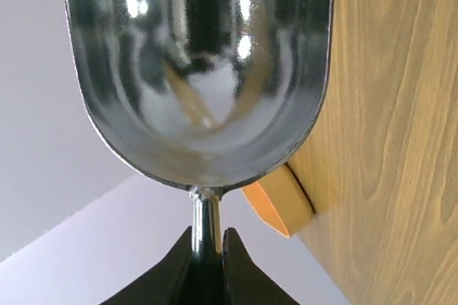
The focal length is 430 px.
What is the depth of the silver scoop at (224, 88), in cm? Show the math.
Physical size ≈ 5.9 cm
Edge pixels: (81, 88), (325, 88)
Size in pixels = 325 − 81 = 244 px
Distance = focal length × physical size ÷ size in pixels = 430 × 5.9 ÷ 244 = 10.4 cm
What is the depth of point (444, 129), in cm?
21.3
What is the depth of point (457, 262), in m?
0.276
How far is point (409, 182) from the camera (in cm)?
27.5
